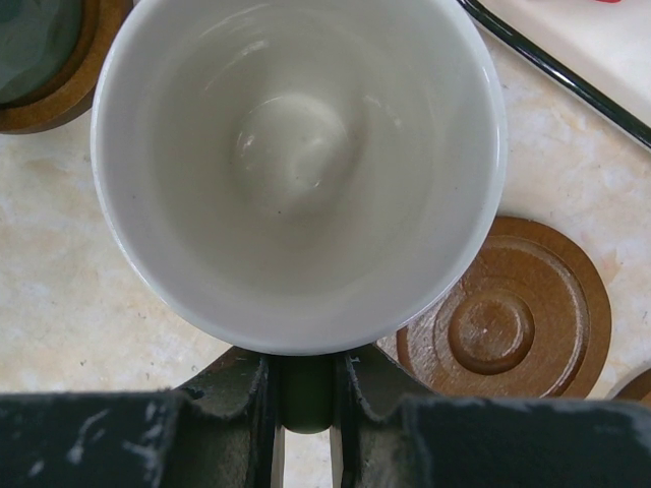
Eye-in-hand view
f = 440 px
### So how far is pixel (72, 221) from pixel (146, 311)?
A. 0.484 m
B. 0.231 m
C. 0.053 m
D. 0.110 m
C

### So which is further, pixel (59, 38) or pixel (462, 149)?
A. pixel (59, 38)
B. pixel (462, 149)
A

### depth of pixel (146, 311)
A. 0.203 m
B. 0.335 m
A

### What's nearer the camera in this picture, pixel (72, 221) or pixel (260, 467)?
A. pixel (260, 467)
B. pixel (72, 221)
A

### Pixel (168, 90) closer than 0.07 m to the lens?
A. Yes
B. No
B

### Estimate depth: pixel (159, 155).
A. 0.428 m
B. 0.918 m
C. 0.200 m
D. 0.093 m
D

